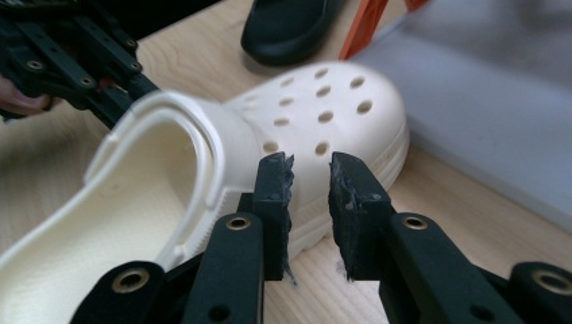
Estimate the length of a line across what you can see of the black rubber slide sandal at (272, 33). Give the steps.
Actual size ~ 8.3 cm
Edges: (243, 33), (325, 33)
Size in pixels = 325 - 243 = 82 px
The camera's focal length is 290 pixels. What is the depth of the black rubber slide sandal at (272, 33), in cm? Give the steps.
Depth = focal length * actual size / size in pixels = 290 * 8.3 / 82 = 29.4 cm
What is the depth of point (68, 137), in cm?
27.9
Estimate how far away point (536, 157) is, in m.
0.184
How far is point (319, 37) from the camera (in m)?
0.283
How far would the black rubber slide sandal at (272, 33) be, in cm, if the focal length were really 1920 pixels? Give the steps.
Depth = focal length * actual size / size in pixels = 1920 * 8.3 / 82 = 194.3 cm
